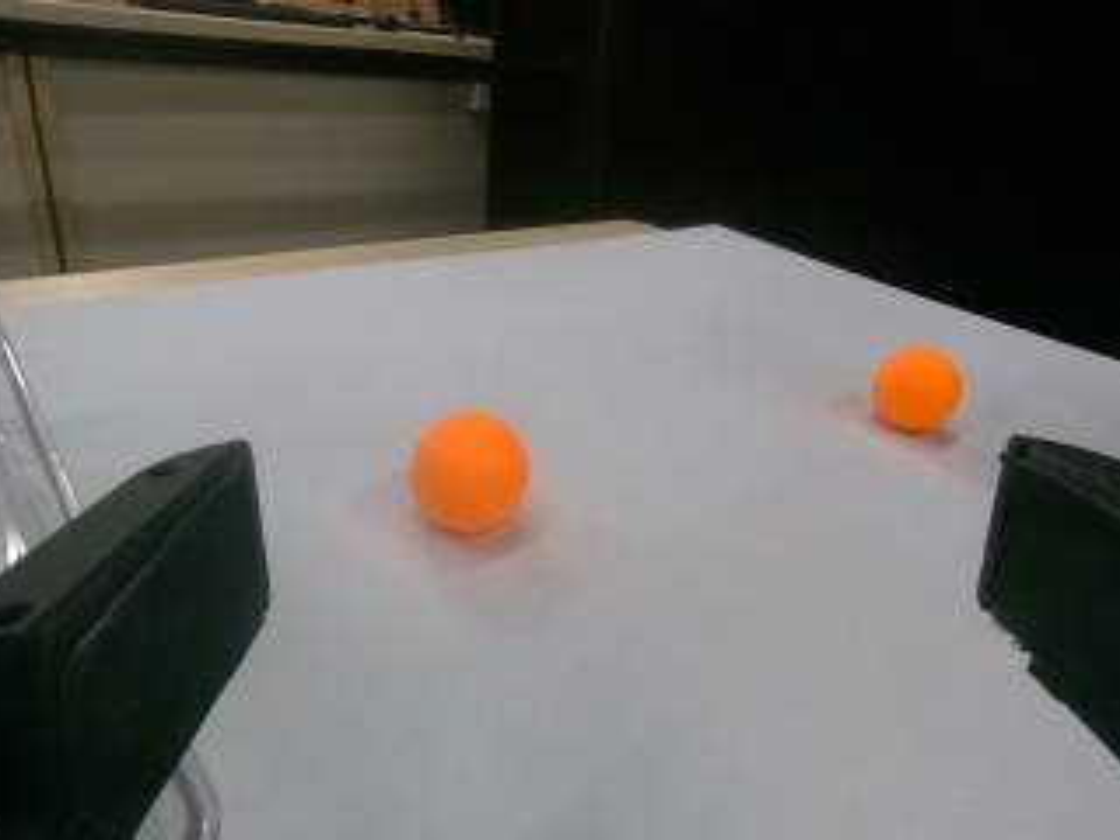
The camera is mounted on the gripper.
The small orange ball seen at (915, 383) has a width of 4 cm.
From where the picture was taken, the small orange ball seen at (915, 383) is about 35 cm away.
